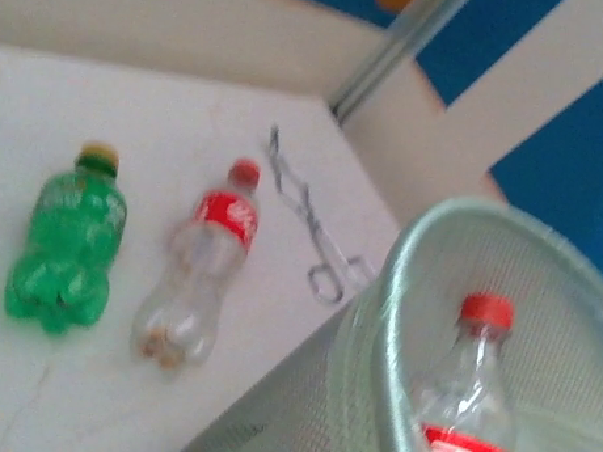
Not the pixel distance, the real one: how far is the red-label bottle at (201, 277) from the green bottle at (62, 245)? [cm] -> 10.2 centimeters.
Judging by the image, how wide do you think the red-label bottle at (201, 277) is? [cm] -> 5.9 centimeters.
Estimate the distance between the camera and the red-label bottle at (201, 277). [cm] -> 40.9 centimeters.
